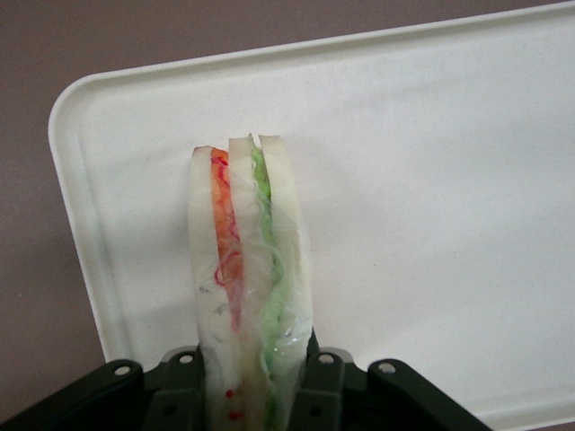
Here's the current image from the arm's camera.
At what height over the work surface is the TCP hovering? 2.4 in
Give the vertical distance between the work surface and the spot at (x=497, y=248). 0.0 in
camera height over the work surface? 8.5 in
